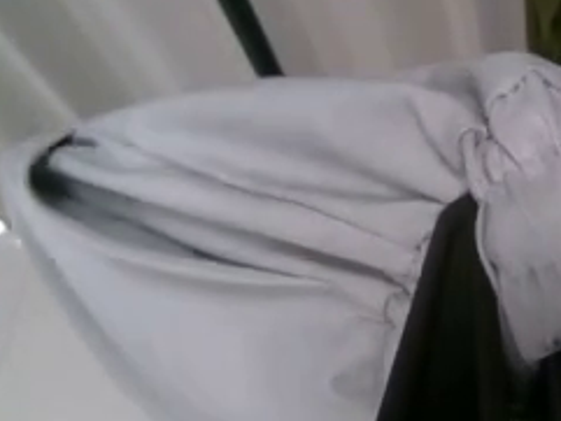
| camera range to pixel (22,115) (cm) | 160.7 |
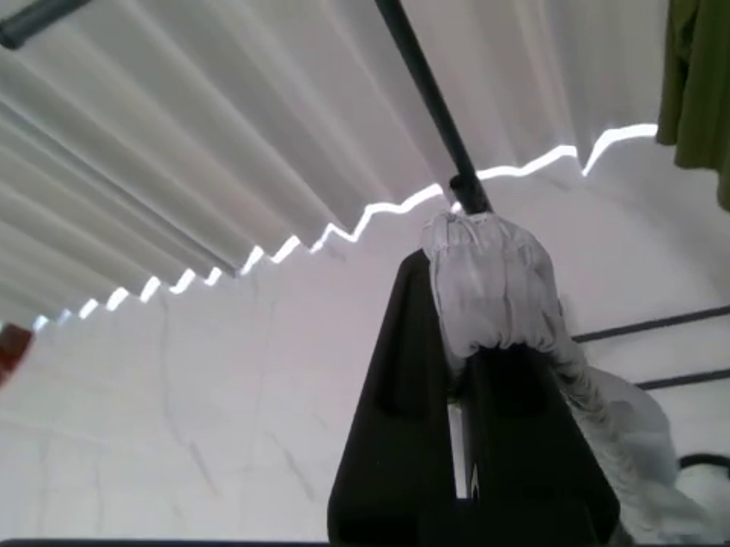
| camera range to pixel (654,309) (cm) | 113.3 |
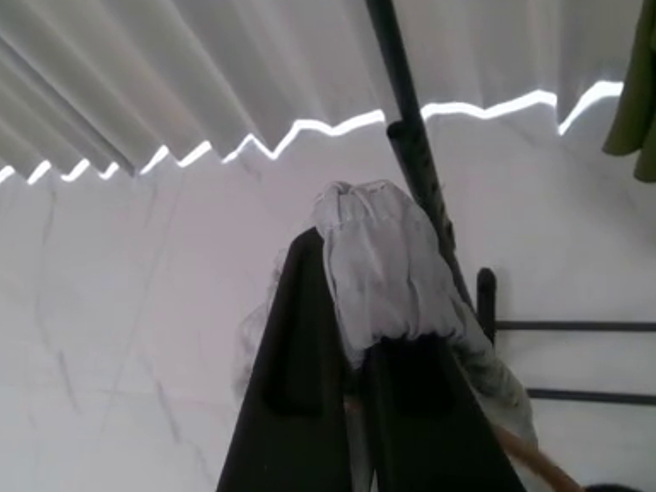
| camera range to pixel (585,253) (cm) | 122.4 |
